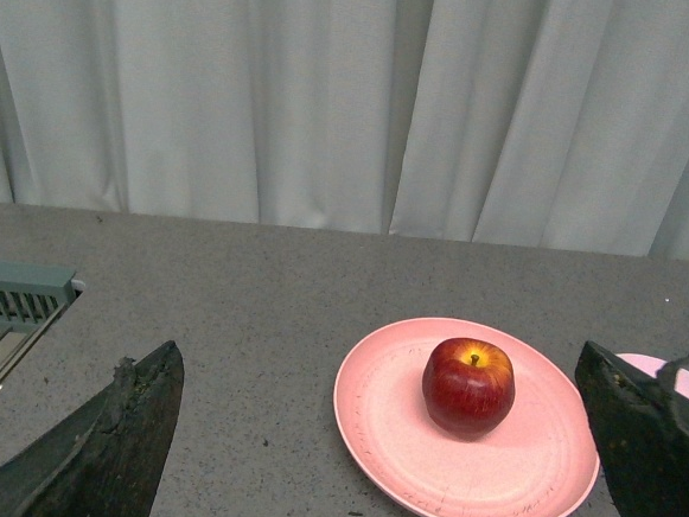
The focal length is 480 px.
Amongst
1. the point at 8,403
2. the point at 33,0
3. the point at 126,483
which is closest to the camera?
the point at 126,483

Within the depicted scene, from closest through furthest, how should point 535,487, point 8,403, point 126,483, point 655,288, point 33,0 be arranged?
point 126,483 → point 535,487 → point 8,403 → point 33,0 → point 655,288

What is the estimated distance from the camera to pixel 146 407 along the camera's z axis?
8.0cm

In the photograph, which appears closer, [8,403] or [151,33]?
[8,403]

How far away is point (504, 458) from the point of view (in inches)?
15.70

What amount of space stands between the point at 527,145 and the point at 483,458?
1.363 ft

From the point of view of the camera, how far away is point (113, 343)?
0.494 m

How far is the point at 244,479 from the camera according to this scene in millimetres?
371

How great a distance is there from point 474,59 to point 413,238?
25.9cm

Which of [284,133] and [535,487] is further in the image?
[284,133]

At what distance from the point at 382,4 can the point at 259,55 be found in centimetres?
16.8

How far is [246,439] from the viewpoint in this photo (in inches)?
15.85

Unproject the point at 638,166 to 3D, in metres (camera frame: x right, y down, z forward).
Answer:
(0.400, -0.125, 0.654)

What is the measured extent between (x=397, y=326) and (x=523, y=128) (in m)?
0.319

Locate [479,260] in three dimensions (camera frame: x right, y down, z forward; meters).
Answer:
(0.193, 0.003, 0.684)

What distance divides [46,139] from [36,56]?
0.386 feet

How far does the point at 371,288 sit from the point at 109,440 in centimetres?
54.0

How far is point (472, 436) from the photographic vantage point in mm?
414

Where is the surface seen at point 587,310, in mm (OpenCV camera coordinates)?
(307, 65, 602)

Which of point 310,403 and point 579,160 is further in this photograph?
point 579,160

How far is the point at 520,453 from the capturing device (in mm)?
404

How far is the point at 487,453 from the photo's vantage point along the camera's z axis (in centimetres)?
40.2

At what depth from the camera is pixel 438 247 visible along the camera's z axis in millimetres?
708
